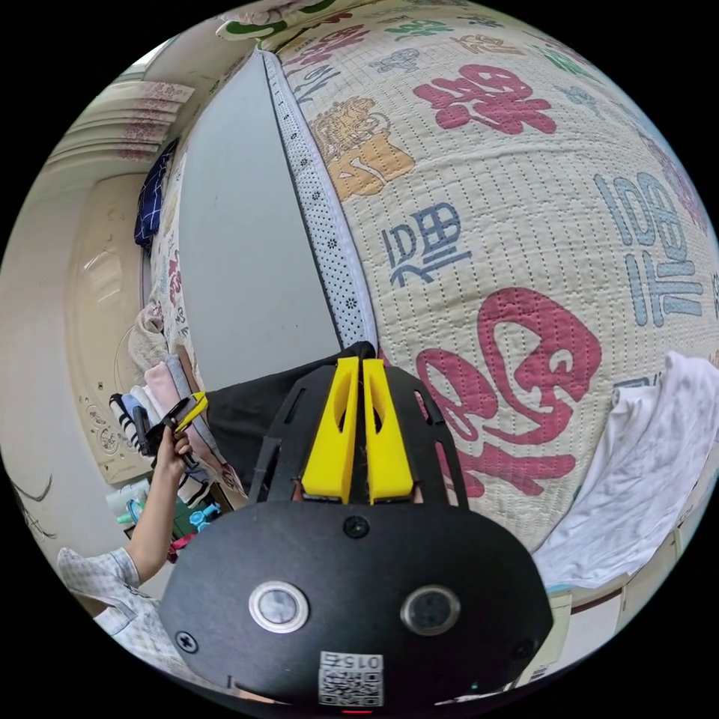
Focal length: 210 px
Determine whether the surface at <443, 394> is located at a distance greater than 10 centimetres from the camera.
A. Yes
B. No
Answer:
A
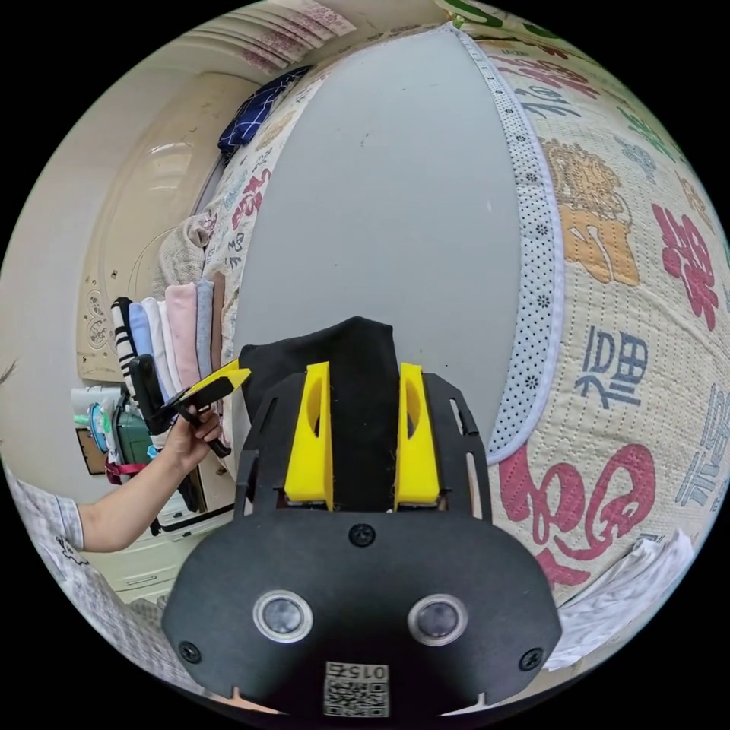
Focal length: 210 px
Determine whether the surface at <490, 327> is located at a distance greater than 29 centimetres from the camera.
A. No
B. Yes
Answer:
A
